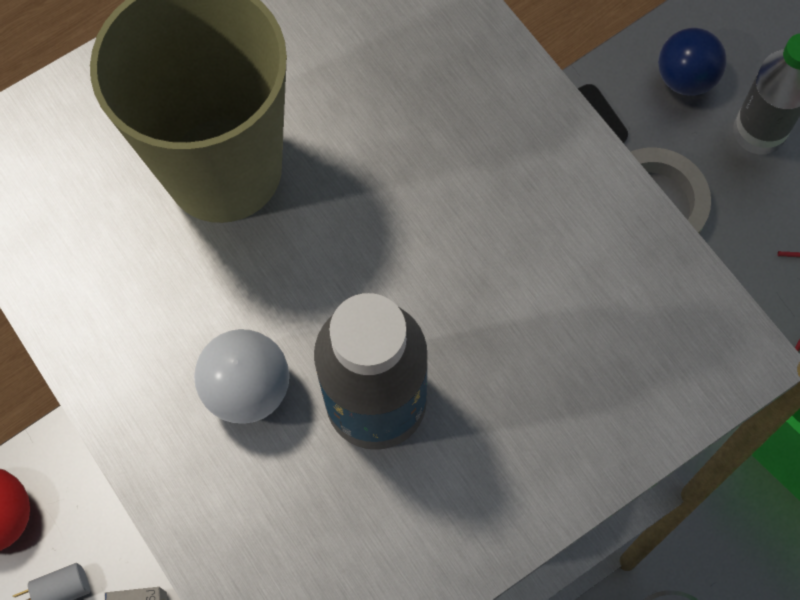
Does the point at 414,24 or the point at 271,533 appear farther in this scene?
the point at 414,24

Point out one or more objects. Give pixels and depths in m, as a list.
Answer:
- cup [198, 97]: 0.632 m

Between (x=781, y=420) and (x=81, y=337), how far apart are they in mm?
353

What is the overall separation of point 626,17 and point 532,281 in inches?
71.43

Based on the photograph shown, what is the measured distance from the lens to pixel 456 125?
65.2cm

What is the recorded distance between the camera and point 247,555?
579 millimetres

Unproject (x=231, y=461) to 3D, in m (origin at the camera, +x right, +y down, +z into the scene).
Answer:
(-0.078, 0.074, 0.594)

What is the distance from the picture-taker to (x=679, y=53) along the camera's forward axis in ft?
4.133

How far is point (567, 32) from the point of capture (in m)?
2.322

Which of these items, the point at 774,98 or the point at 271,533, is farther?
the point at 774,98

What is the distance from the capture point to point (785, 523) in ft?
3.807

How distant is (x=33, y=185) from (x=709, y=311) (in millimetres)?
338

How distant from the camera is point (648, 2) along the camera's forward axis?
92.19 inches

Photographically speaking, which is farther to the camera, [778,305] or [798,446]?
[778,305]

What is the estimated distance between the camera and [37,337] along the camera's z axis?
0.616 m

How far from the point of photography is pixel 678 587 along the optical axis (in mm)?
1142

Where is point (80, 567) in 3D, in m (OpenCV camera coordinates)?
(-0.282, 0.236, 1.139)

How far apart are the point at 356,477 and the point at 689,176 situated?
2.481 feet
